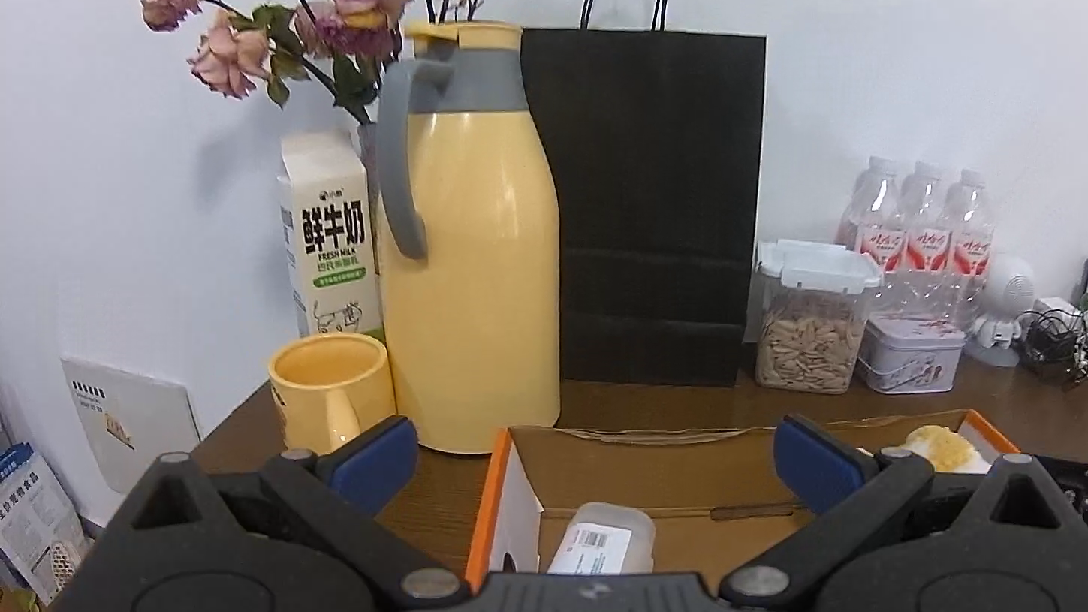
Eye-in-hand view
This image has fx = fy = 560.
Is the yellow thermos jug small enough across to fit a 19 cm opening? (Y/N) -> Y
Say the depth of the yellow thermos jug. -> From the lens, the yellow thermos jug is about 35.8 cm away.
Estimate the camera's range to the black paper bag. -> The range from the camera to the black paper bag is 47.4 cm.
